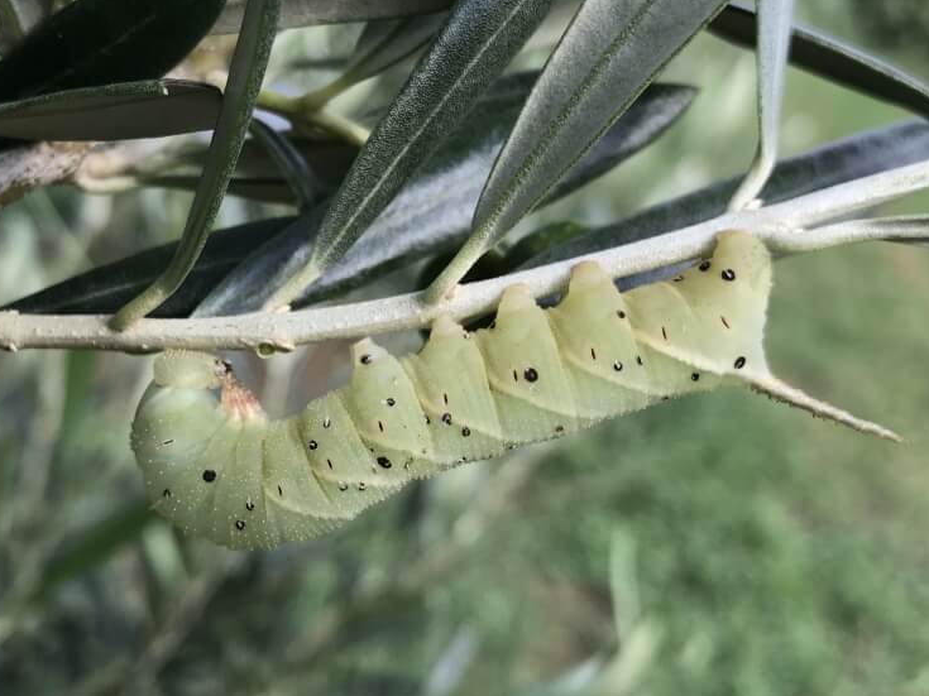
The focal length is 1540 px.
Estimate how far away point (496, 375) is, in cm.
18.6
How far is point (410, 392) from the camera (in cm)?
18.9
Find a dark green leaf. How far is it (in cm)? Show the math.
Position in the image: (434, 198)
Edge pixels: (196, 310), (686, 86)
Span in pixels = sqrt((686 - 196)**2 + (310 - 86)**2) = 539 px
Physical span ~ 6.0 cm
Distance from the camera = focal length * physical span / span in pixels = 1540 * 6.0 / 539 = 17.1 cm
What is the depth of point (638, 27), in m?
0.146
